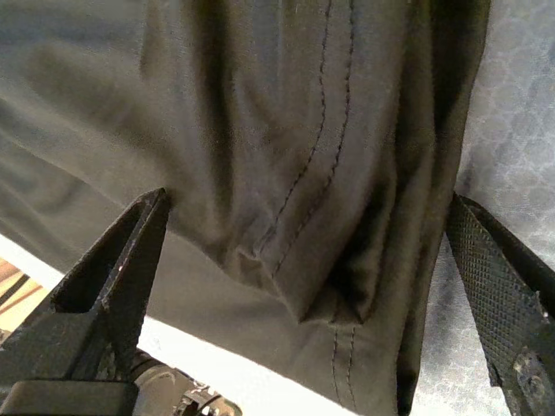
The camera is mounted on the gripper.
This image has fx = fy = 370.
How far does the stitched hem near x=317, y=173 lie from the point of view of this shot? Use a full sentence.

The picture puts the stitched hem near x=317, y=173 at a depth of 0.097 m.

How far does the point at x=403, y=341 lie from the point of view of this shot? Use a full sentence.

The picture puts the point at x=403, y=341 at a depth of 0.115 m.

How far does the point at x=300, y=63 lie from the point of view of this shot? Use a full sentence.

The picture puts the point at x=300, y=63 at a depth of 0.086 m.

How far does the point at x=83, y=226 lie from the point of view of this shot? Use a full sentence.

The picture puts the point at x=83, y=226 at a depth of 0.169 m.

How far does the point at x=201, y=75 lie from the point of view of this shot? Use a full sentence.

The picture puts the point at x=201, y=75 at a depth of 0.096 m.

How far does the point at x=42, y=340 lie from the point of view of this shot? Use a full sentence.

The picture puts the point at x=42, y=340 at a depth of 0.066 m.

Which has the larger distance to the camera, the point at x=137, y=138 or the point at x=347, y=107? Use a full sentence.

Between the point at x=137, y=138 and the point at x=347, y=107, the greater distance from the camera belongs to the point at x=137, y=138.

